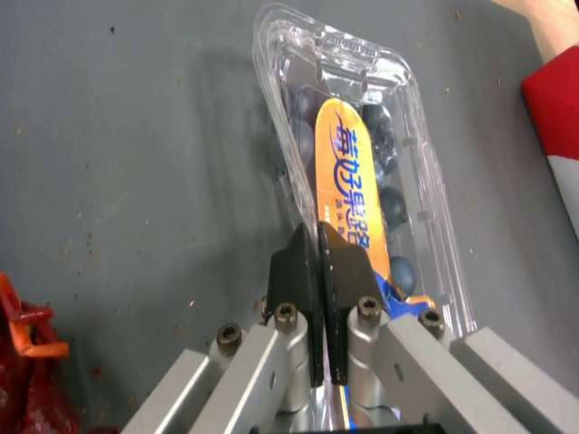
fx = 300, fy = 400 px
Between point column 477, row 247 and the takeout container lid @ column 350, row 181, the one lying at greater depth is point column 477, row 247.
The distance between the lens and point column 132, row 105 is 13 cm.
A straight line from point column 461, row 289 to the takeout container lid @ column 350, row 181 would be 11 cm long.
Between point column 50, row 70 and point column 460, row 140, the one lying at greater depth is point column 460, row 140.
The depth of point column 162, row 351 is 11 cm.
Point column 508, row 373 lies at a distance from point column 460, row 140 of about 21 cm.
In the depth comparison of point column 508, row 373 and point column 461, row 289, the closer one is point column 508, row 373.
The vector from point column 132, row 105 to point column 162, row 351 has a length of 8 cm.
